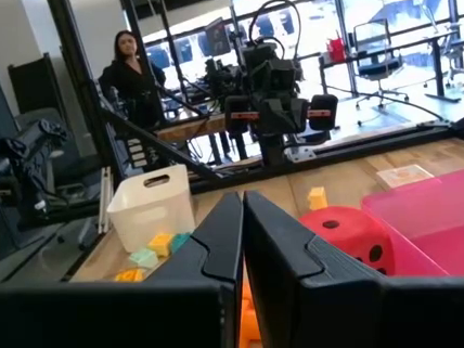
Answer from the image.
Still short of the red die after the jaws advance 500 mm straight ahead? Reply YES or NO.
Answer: NO
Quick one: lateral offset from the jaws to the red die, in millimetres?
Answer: That's 120 mm right.
